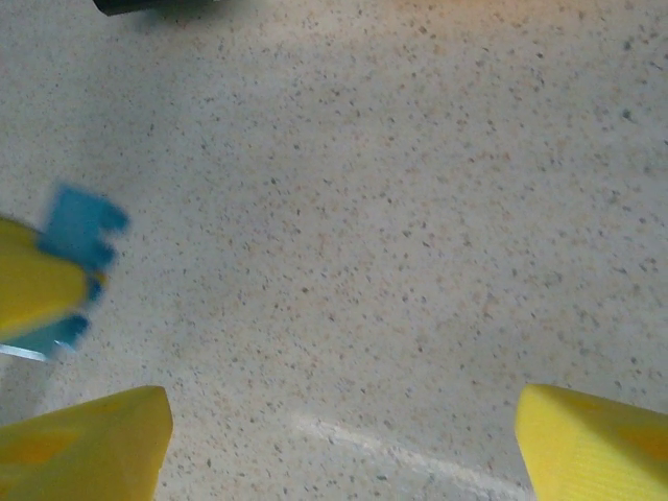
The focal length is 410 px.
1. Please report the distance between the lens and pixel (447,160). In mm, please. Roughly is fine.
213
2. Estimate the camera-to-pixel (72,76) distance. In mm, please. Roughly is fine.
390
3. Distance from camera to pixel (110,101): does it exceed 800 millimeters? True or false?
false
